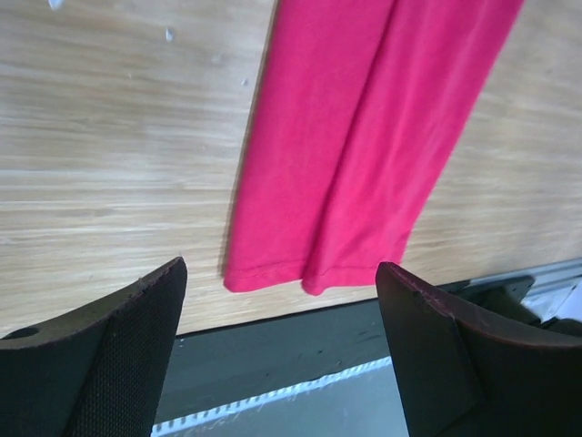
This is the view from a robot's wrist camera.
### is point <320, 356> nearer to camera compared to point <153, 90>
No.

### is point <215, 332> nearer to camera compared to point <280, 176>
No.

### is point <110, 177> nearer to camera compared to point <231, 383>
Yes.

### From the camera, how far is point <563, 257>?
57.7 centimeters.

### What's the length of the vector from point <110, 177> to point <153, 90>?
5.3 centimeters.

